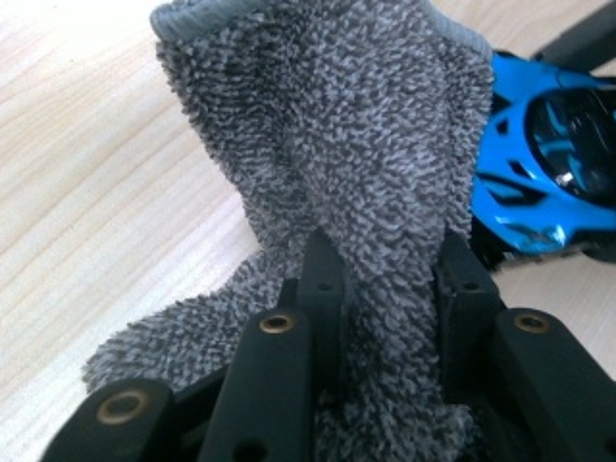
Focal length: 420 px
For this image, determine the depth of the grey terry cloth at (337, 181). 8.9 cm.
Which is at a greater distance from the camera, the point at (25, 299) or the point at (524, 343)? The point at (25, 299).
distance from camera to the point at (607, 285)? 19.6 cm.
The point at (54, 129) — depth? 20.1 cm.
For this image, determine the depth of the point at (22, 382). 17.1 cm.
